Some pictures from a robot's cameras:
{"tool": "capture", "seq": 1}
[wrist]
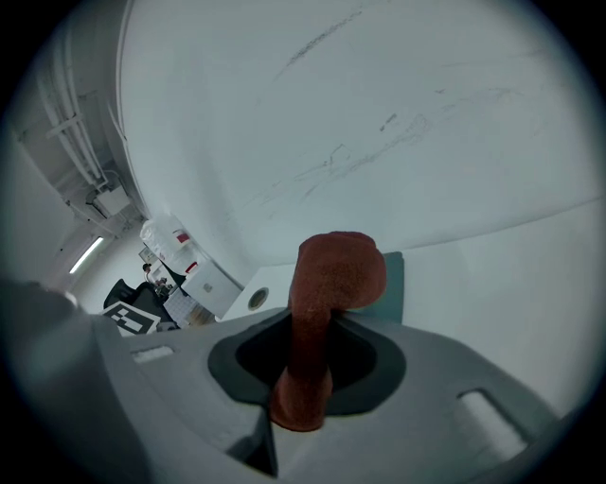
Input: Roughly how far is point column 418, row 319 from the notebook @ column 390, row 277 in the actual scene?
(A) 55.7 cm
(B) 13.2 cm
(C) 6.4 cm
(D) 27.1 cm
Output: (C) 6.4 cm
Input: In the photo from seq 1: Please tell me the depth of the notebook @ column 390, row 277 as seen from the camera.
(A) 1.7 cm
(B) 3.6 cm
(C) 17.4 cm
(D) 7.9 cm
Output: (C) 17.4 cm
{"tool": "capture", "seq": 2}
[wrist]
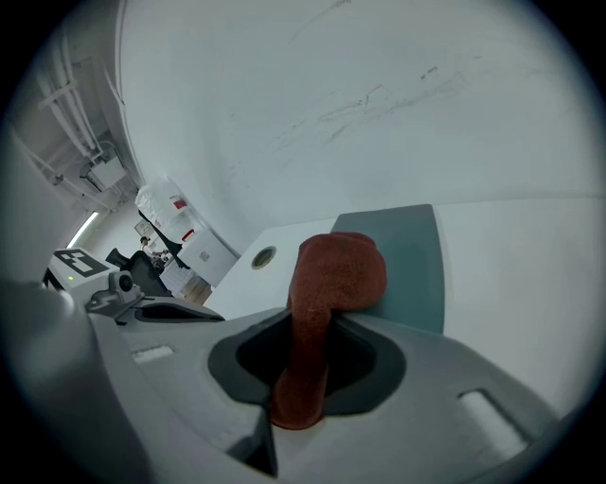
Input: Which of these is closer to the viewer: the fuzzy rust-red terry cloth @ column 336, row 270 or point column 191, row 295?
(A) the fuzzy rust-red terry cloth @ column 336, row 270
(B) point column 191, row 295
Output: (A) the fuzzy rust-red terry cloth @ column 336, row 270
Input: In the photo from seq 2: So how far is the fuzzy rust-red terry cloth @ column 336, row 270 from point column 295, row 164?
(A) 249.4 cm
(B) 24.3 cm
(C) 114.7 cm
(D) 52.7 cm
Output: (B) 24.3 cm
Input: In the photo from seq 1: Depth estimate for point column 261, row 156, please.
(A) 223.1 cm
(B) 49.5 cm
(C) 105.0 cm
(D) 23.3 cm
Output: (D) 23.3 cm
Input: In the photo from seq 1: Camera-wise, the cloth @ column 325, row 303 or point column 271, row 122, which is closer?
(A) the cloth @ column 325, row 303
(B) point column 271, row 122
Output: (A) the cloth @ column 325, row 303
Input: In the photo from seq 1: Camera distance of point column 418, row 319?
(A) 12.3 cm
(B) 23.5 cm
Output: (A) 12.3 cm
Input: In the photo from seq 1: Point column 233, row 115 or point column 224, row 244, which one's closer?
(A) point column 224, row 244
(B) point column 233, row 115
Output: (B) point column 233, row 115
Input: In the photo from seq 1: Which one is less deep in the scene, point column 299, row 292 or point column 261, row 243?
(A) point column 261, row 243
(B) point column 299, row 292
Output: (B) point column 299, row 292
